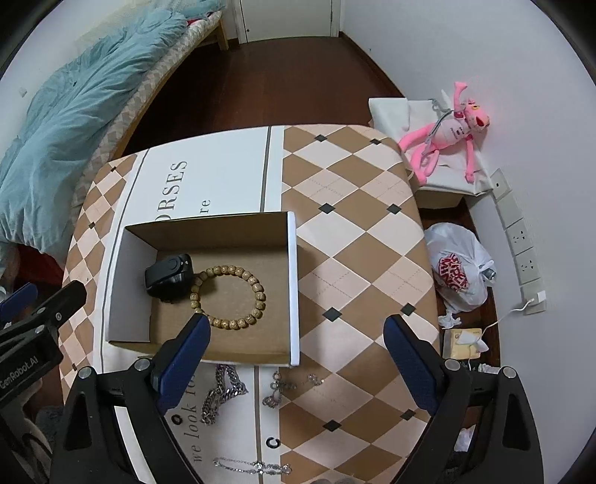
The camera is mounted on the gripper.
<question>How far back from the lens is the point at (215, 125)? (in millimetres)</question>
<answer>I'd say 970 mm.</answer>
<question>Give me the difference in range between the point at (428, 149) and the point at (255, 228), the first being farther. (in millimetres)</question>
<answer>Roughly 390 mm farther from the camera.</answer>
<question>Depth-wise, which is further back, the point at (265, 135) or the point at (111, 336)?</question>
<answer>The point at (265, 135), I'd say.</answer>
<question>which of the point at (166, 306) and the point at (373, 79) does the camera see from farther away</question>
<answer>The point at (373, 79) is further away.</answer>
